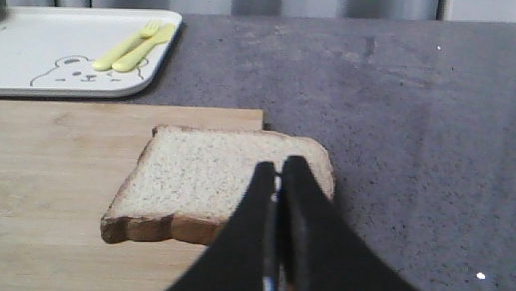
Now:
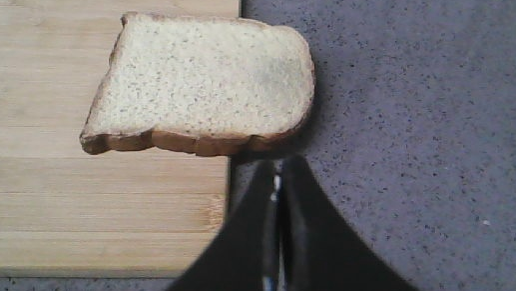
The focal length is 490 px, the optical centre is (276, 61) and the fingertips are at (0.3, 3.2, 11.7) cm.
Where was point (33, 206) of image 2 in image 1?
[42, 287]
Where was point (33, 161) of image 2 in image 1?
[49, 247]
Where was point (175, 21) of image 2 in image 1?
[202, 132]
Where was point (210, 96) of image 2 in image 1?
[231, 189]
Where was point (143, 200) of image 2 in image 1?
[156, 286]
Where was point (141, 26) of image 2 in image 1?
[170, 135]
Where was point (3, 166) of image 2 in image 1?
[19, 251]
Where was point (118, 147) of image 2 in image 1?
[136, 235]
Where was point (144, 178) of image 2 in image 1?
[159, 266]
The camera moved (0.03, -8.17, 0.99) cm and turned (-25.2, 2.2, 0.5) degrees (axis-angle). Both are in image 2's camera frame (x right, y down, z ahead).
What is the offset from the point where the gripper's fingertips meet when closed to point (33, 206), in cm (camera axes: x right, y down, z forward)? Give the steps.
Match in image 1: (42, 287)
Lens distortion: small
With the camera's turn undone = (42, 287) rotated by (25.2, -2.2, -0.5) degrees = (43, 61)
Disparity in y = 61 - 206 = -145 px
Pixels from centre = 61 - 61 = 0 px
Depth = (focal length · move down - pixels from centre · move ahead) / disparity = (490 · (-8.17) - 0 · 0.99) / (-145) = (-4003.3 - 0) / (-145) = -4003.3 / (-145) = 27.6 cm
Right of the camera ≈ -13.5 cm
Down from the camera ≈ 8.1 cm
Offset = (right, down, depth) - fingertips = (-13.5, 8.1, 27.6) - (0.3, 3.2, 11.7) = (-13.8, 4.9, 15.9) cm
Is that point where the fingertips would close? no
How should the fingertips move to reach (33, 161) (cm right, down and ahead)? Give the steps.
Match in image 1: (49, 247)
Lens distortion: small
With the camera's turn undone = (49, 247) rotated by (25.2, -2.2, -0.5) degrees = (42, 26)
Disparity in y = 26 - 161 = -135 px
Pixels from centre = 26 - 61 = -35 px
Depth = (focal length · move down - pixels from centre · move ahead) / disparity = (490 · (-8.17) - (-35) · 0.99) / (-135) = (-4003.3 - (-34.65)) / (-135) = -3968.65 / (-135) = 29.4 cm
Right of the camera ≈ -14.4 cm
Down from the camera ≈ 5.9 cm
Offset = (right, down, depth) - fingertips = (-14.4, 5.9, 29.4) - (0.3, 3.2, 11.7) = (-14.7, 2.7, 17.7) cm
Is that point where the fingertips would close? no
